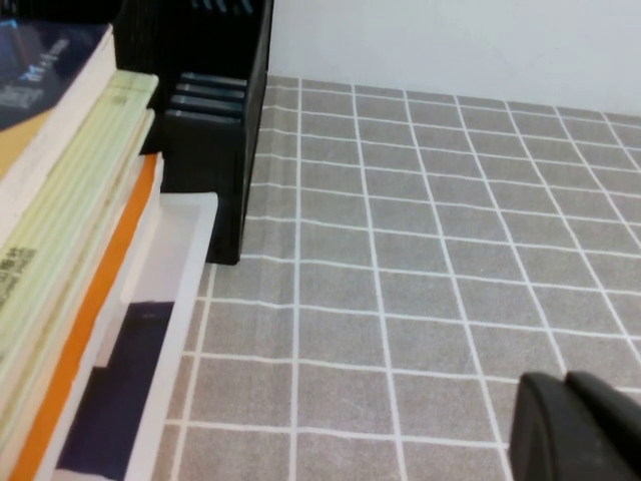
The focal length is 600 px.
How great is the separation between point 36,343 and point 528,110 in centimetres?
52.8

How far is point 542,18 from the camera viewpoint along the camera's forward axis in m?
0.542

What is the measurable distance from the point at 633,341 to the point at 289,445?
22.0 cm

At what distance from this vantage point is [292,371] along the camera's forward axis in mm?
305

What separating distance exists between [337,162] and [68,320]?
1.005 feet

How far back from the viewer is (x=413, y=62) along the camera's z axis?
1.865 ft

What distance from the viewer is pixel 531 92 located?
0.586 m

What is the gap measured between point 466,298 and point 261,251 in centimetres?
12.9

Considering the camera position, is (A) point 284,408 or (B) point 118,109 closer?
(B) point 118,109

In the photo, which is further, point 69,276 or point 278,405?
point 278,405

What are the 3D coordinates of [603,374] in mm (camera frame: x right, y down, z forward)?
(158, 65, 334)

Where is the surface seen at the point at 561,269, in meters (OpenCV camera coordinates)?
(0.164, 0.008, 0.403)

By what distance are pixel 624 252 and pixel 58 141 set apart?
0.378m

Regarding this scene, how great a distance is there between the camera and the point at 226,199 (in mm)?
330

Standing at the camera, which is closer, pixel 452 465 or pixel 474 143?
pixel 452 465

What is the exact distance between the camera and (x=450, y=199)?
0.451m

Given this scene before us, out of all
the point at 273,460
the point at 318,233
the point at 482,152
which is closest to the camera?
the point at 273,460

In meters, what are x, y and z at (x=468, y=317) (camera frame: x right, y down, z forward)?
(0.090, 0.036, 0.354)

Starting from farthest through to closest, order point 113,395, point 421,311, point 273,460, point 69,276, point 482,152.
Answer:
point 482,152
point 421,311
point 273,460
point 113,395
point 69,276

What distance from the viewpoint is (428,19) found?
54.3 cm

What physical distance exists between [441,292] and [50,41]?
24.7cm

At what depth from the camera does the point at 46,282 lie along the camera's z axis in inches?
6.62

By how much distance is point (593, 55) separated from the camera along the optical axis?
56.3cm
